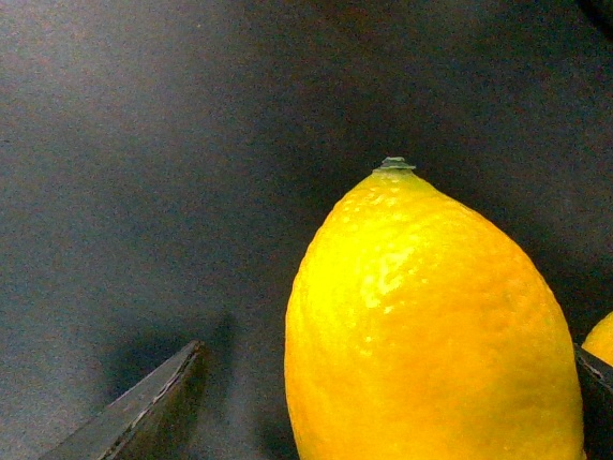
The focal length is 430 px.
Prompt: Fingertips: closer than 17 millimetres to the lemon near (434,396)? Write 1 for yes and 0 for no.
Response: 0

